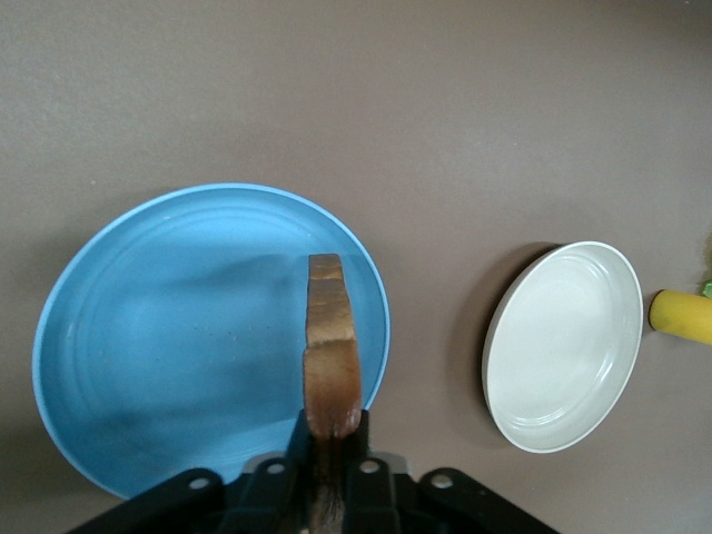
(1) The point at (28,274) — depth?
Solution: 22.1 centimetres
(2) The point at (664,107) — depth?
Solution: 42.1 centimetres
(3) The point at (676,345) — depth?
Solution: 51.1 centimetres
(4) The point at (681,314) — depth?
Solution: 44.9 centimetres
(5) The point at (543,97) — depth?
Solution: 35.2 centimetres
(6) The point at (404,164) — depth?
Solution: 30.7 centimetres
